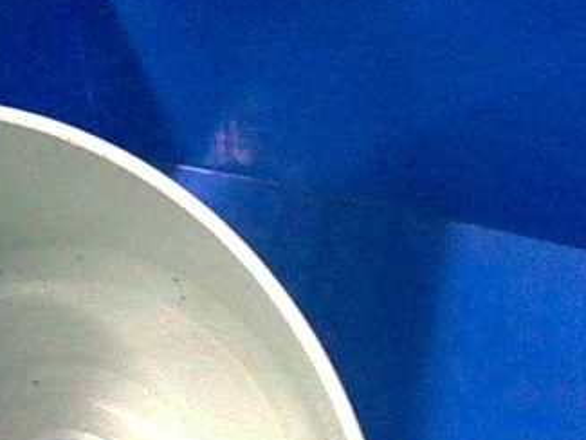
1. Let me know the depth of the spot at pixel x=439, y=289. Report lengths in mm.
384 millimetres
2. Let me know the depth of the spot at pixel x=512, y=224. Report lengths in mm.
413 millimetres
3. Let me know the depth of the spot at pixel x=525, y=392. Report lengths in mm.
338 millimetres
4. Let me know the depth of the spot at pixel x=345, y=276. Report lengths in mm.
388 millimetres
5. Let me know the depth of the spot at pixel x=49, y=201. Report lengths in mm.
98 millimetres
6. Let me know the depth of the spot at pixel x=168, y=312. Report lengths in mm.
110 millimetres
